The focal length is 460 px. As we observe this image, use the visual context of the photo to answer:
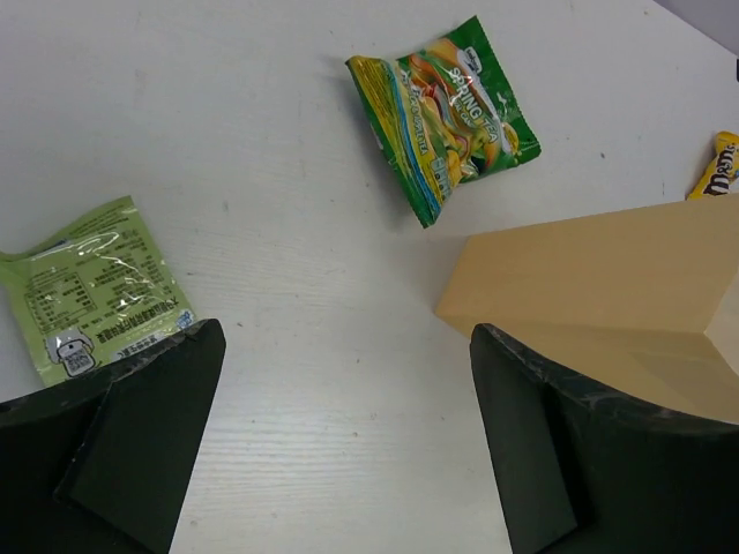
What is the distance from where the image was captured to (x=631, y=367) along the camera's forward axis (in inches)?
9.86

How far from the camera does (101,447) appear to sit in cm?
8.2

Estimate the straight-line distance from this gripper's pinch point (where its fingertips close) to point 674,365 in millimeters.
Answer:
181

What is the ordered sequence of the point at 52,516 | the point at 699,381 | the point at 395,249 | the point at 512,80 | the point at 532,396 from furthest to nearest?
the point at 512,80, the point at 395,249, the point at 699,381, the point at 532,396, the point at 52,516

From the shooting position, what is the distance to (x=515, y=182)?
1.419ft

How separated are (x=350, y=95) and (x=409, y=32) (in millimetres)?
87

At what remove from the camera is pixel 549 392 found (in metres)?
0.09

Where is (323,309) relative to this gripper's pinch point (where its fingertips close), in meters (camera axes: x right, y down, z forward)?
(-0.022, 0.005, 0.192)

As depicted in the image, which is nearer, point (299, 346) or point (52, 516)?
point (52, 516)

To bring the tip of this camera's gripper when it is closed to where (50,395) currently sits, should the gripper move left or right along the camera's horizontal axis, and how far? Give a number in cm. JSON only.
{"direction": "left", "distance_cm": 5.4}

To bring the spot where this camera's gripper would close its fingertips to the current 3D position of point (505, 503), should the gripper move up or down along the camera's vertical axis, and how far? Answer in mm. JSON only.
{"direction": "down", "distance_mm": 40}

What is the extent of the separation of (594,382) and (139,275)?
0.872ft

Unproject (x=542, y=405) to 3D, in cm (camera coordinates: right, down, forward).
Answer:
(3.6, 2.5, 9.0)

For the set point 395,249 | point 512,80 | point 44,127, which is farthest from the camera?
point 512,80

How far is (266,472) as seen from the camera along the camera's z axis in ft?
1.04

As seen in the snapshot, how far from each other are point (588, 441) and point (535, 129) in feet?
1.44

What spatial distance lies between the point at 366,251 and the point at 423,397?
0.13 m

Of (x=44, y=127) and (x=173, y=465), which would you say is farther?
(x=44, y=127)

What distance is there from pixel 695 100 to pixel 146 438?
730 mm

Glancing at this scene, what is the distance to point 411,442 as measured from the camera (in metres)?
0.37

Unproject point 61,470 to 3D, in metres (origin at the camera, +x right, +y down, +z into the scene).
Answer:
(-0.048, 0.030, 0.072)

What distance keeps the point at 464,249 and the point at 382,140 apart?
0.12m

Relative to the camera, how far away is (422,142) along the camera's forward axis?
1.133ft

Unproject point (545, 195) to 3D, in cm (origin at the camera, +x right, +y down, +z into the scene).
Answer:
(18.4, -8.6, 45.0)

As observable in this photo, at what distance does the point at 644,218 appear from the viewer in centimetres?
25.2

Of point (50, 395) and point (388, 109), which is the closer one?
point (50, 395)

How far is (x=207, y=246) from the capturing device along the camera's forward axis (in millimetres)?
307
